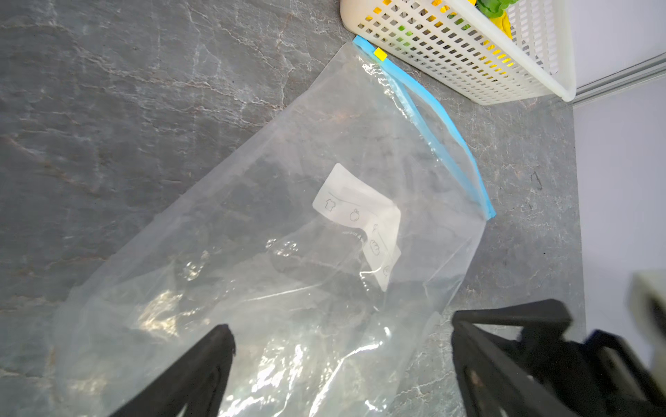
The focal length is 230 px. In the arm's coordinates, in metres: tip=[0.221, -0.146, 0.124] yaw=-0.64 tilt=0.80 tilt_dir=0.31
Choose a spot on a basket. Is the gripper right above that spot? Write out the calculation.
Basket: at (440, 35)
Where the gripper would land: (262, 292)
Gap right in the picture ≈ 0.151 m
Gap up in the picture ≈ 0.233 m
Picture right, in the arm's axes = (cos(yaw), sin(yaw)) = (cos(-0.64), sin(-0.64)) = (0.802, -0.597)
Picture up, in the arm's axes = (-sin(yaw), cos(yaw)) = (0.597, 0.802)
Move = gap right · picture right + gap up · picture up = 0.151 · (0.802, -0.597) + 0.233 · (0.597, 0.802) = (0.260, 0.097) m
Goal = tip + move = (0.221, -0.146) + (0.260, 0.097) = (0.481, -0.049) m
Distance to move = √(0.260² + 0.097²) = 0.278 m
Lined up (within 0.02 m)? 0.278 ≥ 0.02, so no
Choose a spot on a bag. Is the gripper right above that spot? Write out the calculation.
Bag: at (317, 245)
Where the gripper would land: (262, 292)
Gap right in the picture ≈ 0.049 m
Gap up in the picture ≈ 0.035 m
Picture right, in the arm's axes = (cos(yaw), sin(yaw)) = (cos(-0.64), sin(-0.64)) = (0.802, -0.597)
Picture up, in the arm's axes = (-sin(yaw), cos(yaw)) = (0.597, 0.802)
Move = gap right · picture right + gap up · picture up = 0.049 · (0.802, -0.597) + 0.035 · (0.597, 0.802) = (0.060, -0.001) m
Goal = tip + move = (0.221, -0.146) + (0.060, -0.001) = (0.281, -0.147) m
Distance to move = √(0.060² + (-0.001)²) = 0.060 m
Lined up (within 0.02 m)? 0.060 ≥ 0.02, so no
